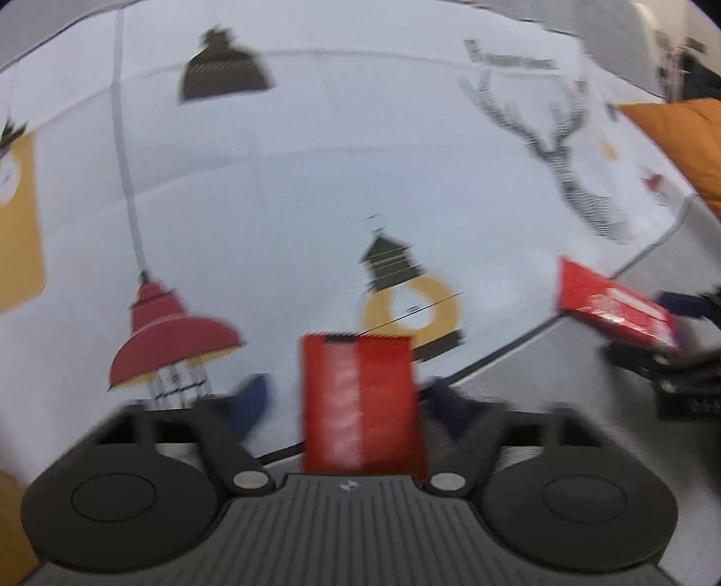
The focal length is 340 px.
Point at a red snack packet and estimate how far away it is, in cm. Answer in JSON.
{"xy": [351, 414], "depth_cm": 14.2}
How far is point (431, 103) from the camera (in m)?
0.220
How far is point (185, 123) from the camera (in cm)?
16.0
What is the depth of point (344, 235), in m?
0.185
